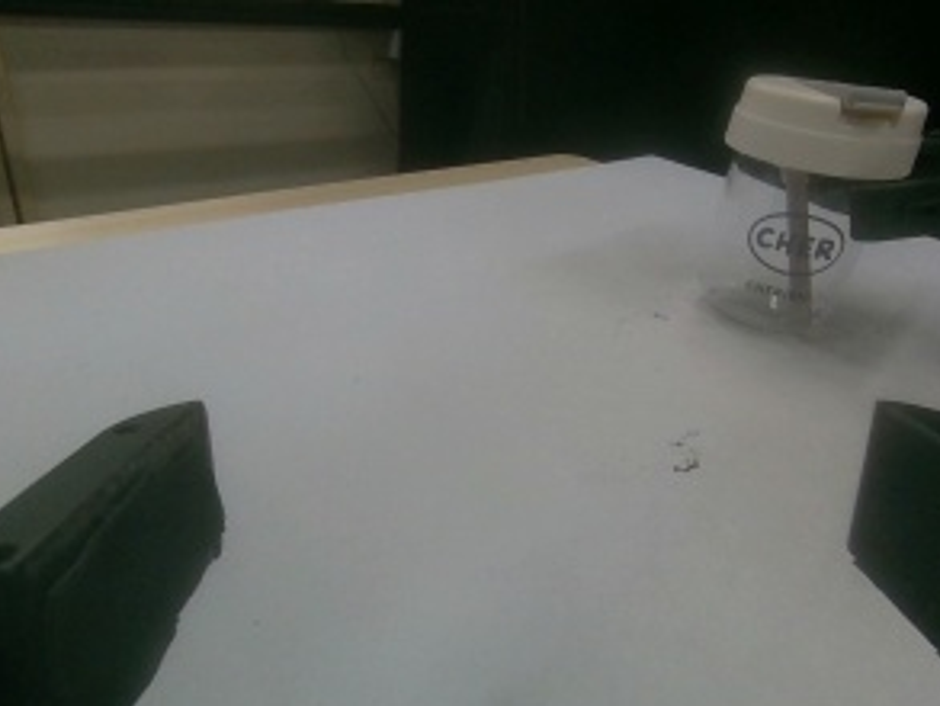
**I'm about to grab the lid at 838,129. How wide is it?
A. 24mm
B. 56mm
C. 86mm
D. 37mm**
D

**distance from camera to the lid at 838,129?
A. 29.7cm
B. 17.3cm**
A

